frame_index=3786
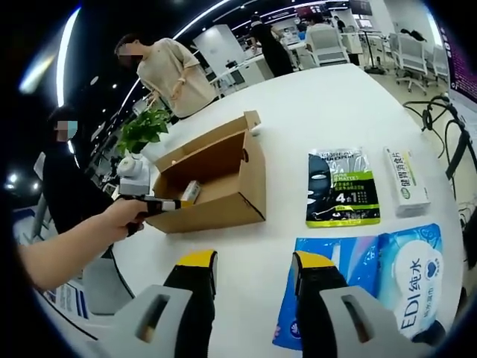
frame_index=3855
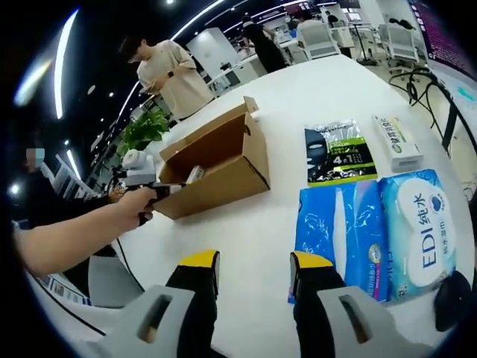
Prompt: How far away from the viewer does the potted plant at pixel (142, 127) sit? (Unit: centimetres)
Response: 67.7 cm.

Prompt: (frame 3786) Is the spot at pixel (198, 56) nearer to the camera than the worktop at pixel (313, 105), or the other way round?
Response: The worktop at pixel (313, 105).

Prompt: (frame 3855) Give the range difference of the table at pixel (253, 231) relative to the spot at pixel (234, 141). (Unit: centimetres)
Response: -12.9 cm.

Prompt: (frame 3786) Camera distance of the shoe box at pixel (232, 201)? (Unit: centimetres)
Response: 21.7 cm.

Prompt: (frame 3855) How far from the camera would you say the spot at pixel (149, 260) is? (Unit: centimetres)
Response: 34.2 cm.

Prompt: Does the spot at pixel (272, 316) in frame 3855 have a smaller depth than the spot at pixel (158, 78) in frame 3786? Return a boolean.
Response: True

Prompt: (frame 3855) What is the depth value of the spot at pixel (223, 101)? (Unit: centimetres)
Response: 88.8 cm.

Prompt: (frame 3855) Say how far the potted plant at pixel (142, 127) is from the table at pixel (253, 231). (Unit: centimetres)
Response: 83.8 cm.

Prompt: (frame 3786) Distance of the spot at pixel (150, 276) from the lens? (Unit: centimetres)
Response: 29.5 cm.

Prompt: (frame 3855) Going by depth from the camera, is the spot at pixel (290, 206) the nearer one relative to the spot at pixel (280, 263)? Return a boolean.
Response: False

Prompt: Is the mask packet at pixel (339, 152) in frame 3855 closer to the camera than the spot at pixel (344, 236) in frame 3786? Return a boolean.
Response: False

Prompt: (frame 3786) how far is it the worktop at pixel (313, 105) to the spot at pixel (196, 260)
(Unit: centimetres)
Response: 50.1 cm.

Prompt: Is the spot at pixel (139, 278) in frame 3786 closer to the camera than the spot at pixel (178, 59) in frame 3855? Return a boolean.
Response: True

